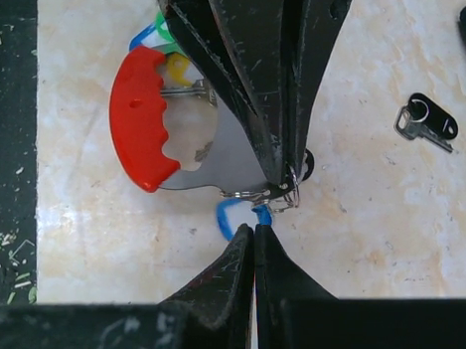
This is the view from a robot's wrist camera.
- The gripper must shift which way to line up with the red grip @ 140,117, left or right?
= left
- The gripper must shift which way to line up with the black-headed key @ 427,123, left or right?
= right
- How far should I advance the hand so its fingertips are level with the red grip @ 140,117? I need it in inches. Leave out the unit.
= 2.8
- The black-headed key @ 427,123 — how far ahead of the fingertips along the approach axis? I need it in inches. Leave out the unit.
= 5.5
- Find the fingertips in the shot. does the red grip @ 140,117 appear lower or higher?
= higher
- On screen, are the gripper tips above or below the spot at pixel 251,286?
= above
